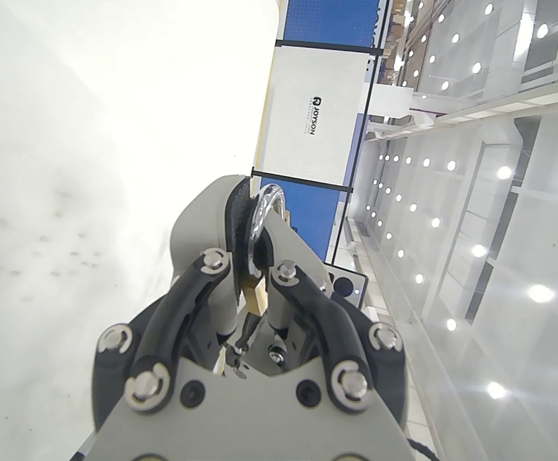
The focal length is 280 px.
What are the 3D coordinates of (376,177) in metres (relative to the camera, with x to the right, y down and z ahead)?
(2.437, -1.334, 6.950)

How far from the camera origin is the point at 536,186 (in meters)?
3.990

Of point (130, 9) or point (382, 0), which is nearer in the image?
point (130, 9)

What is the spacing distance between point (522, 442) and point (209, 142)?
5672mm

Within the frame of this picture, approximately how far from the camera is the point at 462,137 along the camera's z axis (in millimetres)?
5286

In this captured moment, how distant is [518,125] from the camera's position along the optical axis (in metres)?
4.273

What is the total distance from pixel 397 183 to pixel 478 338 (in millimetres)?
3651

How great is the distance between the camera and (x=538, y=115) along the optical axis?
3953 mm

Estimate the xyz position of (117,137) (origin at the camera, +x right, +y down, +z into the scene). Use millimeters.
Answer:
(-126, -72, 198)

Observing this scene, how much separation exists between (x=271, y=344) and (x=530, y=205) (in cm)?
536.0

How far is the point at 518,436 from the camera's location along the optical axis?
3852mm

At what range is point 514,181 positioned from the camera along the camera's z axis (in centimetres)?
433.1

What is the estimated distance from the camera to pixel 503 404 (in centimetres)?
416.5

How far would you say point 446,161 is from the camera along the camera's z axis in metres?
5.653

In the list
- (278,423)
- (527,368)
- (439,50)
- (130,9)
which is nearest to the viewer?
(278,423)

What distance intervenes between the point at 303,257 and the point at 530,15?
601.5 centimetres

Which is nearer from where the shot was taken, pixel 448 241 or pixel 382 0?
pixel 382 0

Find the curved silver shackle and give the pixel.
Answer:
(262,209)
